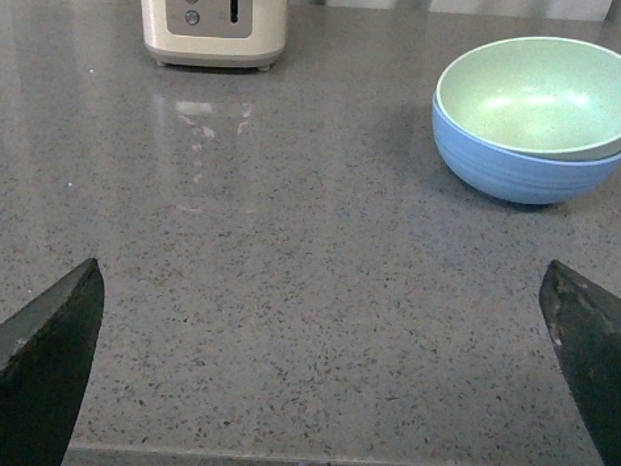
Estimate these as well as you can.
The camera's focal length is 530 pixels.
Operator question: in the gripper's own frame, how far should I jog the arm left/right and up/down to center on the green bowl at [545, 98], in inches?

It's 8.3 in right and 3.5 in down.

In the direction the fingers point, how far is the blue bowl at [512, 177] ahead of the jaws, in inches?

8.4 in more.

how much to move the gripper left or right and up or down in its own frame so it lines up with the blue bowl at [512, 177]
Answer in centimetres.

Move the gripper 14.9 cm right and 10.5 cm down.

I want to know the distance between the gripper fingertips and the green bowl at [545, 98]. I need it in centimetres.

38.4 cm away.

